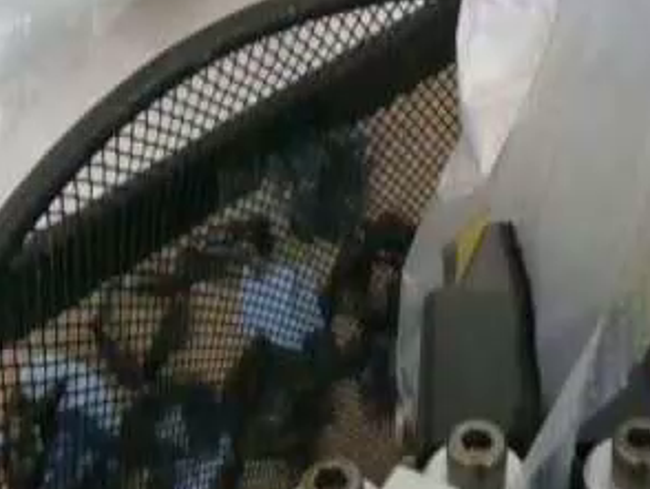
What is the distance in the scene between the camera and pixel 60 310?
489 millimetres

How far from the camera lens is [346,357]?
0.45 meters

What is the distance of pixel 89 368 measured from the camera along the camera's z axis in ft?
1.51

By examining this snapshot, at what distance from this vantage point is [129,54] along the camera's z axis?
0.42m

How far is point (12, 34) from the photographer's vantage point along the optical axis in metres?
0.28

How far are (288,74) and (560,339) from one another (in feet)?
1.29

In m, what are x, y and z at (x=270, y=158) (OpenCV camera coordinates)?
(-0.034, -0.044, 0.511)

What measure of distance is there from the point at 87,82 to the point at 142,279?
0.378 ft

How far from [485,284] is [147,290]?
0.40 meters

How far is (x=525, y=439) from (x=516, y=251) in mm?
35

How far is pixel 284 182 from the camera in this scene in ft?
1.67

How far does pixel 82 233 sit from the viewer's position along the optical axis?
47.2 centimetres

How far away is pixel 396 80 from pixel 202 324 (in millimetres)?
193

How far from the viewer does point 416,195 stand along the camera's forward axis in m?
0.51

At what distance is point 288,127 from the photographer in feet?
1.67

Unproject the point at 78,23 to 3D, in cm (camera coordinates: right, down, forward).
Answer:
(-9.2, -6.3, 29.6)

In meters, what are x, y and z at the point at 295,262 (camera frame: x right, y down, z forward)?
(-0.017, 0.009, 0.485)
